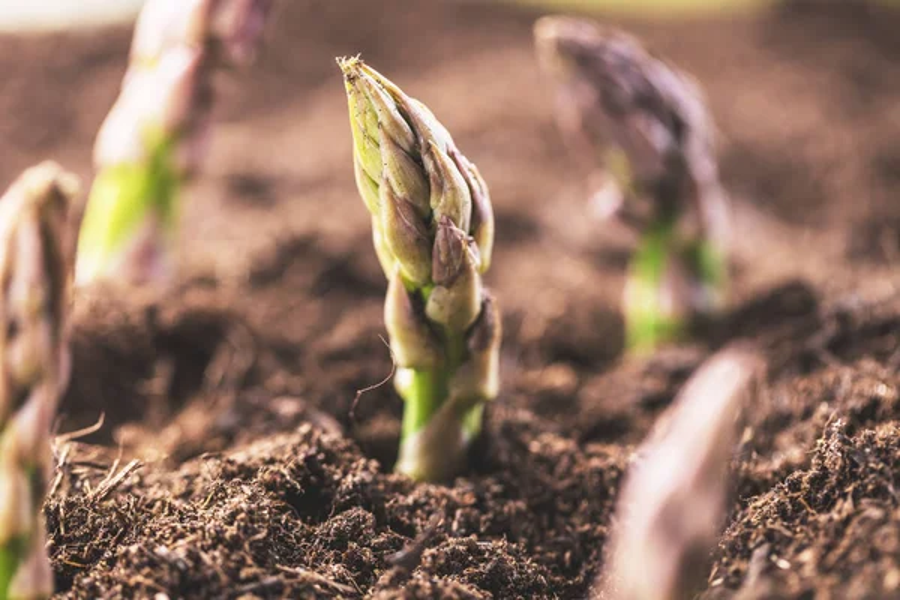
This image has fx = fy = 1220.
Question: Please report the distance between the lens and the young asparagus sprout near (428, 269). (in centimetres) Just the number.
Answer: 18.7

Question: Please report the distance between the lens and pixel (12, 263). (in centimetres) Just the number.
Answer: 15.3

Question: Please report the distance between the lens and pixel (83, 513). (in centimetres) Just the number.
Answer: 18.1

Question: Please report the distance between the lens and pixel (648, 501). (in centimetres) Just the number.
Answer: 15.0

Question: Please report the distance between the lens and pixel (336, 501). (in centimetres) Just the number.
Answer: 18.9

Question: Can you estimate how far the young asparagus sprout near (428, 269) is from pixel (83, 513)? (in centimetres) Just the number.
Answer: 6.3

